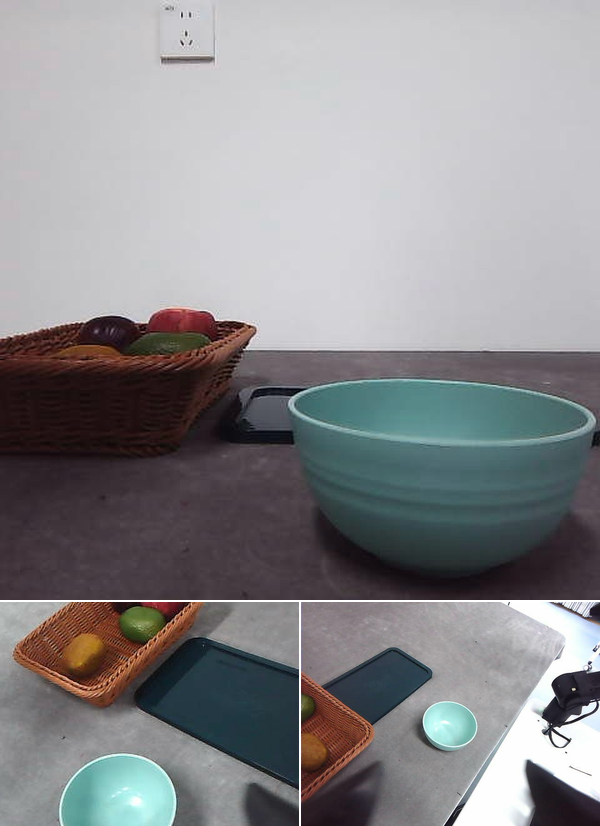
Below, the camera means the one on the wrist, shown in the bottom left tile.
The dark rectangular plate seen at (254, 710) right of the gripper?
1: Yes 2: No
1
would 80 cm of forward travel leave the gripper short of the dark rectangular plate seen at (254, 710)
1: Yes 2: No
2
